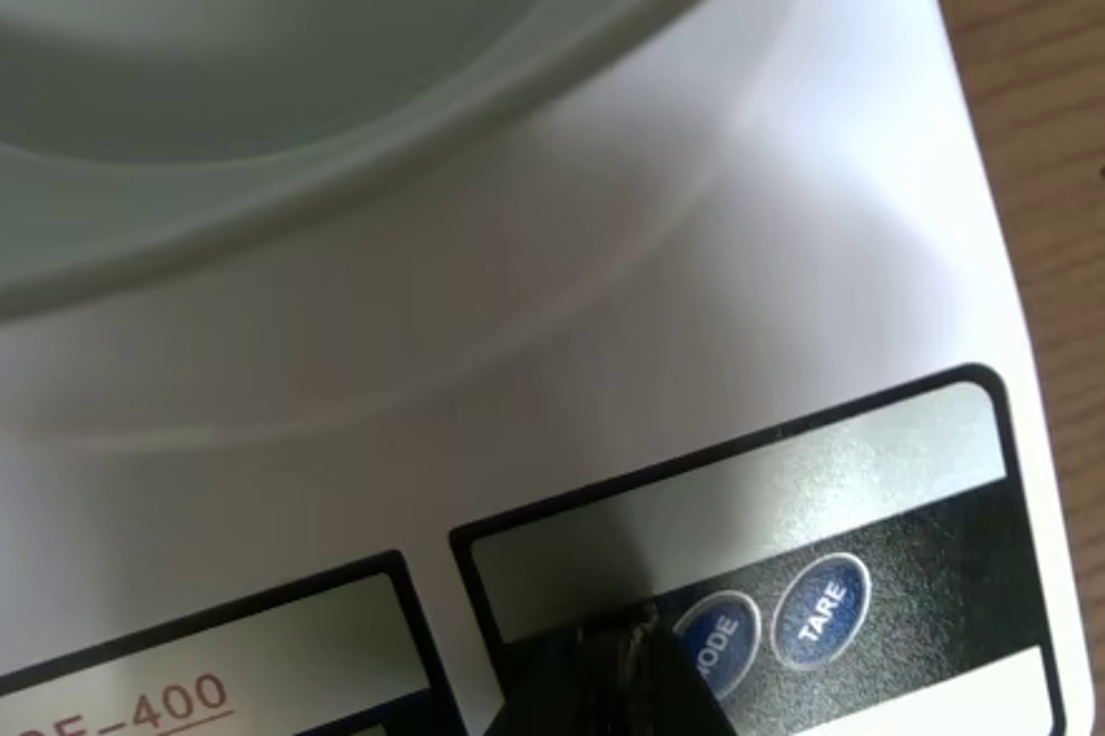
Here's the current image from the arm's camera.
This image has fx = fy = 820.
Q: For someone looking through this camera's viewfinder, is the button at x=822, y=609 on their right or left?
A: right
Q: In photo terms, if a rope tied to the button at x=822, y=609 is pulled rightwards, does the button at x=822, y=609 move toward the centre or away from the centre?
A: away from the centre
